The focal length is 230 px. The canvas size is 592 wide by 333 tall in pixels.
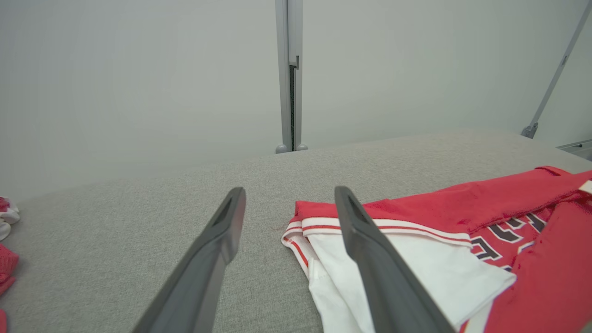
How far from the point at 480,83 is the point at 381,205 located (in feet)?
2.655

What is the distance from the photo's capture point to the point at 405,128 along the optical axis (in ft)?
2.595

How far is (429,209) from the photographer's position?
23.9 centimetres

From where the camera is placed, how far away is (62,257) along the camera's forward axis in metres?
0.226

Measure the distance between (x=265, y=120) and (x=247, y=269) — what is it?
548 mm

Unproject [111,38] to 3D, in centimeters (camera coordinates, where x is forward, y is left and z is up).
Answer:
(49.2, 42.1, 31.9)

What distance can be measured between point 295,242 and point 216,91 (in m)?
0.534

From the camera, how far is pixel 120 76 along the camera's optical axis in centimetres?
53.6

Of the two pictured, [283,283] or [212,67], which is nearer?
[283,283]

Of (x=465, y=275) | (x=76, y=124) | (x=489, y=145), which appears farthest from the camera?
(x=76, y=124)

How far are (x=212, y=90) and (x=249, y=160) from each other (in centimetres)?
31.8

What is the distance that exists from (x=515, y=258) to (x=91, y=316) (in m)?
0.379

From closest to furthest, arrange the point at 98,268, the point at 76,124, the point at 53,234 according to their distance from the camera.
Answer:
the point at 98,268, the point at 53,234, the point at 76,124

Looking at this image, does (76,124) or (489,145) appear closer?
(489,145)

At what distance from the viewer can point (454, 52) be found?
2.184 feet

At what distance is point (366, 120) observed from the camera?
747 millimetres

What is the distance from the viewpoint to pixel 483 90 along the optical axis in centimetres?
75.7

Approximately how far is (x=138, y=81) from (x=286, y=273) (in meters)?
0.614

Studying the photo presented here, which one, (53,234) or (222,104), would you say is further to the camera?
(222,104)

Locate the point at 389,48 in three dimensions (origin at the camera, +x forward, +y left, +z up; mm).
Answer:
(634, -268, 368)

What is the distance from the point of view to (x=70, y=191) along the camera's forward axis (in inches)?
13.56

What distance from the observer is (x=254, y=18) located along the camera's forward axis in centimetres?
54.4

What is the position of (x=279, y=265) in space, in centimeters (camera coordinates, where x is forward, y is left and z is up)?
(21.5, 1.5, -8.5)
